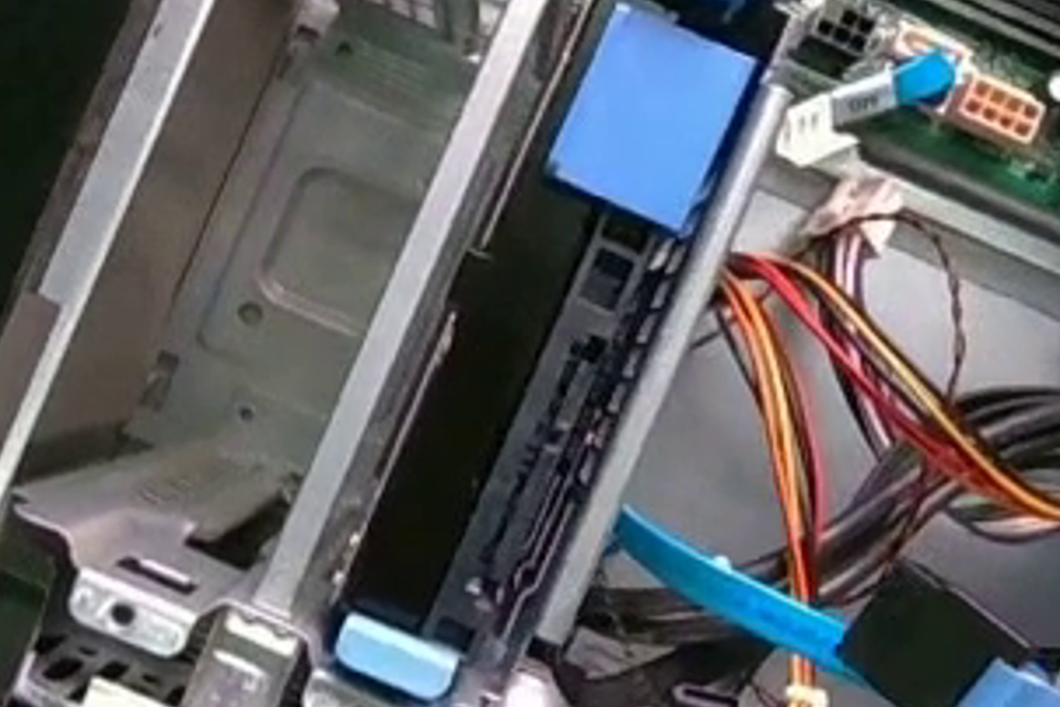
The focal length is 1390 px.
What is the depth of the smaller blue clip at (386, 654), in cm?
18.8
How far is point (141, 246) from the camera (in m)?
0.285
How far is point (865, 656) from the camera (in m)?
0.150
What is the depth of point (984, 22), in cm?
32.6
